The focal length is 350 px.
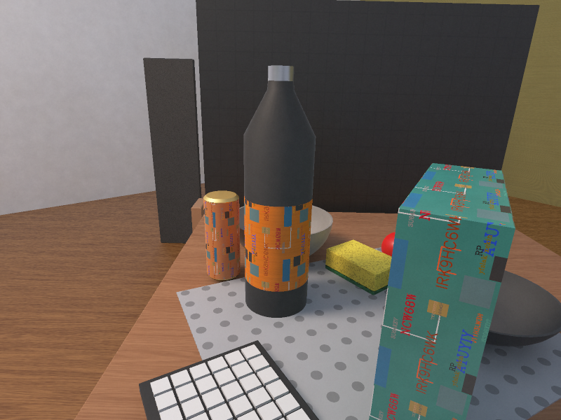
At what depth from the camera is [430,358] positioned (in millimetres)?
229

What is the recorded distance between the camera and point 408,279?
8.71 inches

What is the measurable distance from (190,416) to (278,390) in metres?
0.081

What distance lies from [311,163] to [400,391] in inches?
10.09

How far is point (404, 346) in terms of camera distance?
236 millimetres

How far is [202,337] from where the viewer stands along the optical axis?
16.79 inches

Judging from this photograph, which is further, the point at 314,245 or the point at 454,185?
the point at 314,245

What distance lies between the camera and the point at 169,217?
7.202 ft

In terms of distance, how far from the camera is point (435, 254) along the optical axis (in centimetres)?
20.9

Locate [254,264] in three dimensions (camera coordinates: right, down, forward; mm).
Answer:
(-34, 70, 451)

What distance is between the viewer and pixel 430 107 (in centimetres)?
82.6

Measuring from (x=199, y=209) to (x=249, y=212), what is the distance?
1.398 metres

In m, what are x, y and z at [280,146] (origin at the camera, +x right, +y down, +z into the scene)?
(0.000, -0.071, 0.391)

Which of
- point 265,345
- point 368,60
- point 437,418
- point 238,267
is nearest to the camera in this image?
point 437,418

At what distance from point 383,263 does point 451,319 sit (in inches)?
12.93

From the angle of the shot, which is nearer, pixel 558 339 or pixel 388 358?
pixel 388 358

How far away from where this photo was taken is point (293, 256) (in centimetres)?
44.1

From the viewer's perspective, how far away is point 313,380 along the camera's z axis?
36.7 cm

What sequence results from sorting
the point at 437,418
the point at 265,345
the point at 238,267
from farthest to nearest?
the point at 238,267 → the point at 265,345 → the point at 437,418

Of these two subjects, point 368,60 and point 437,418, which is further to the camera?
point 368,60

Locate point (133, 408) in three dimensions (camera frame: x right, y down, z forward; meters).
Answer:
(-0.139, 0.188, 0.333)

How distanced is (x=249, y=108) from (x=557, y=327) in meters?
0.690

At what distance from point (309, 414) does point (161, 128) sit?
1.956m
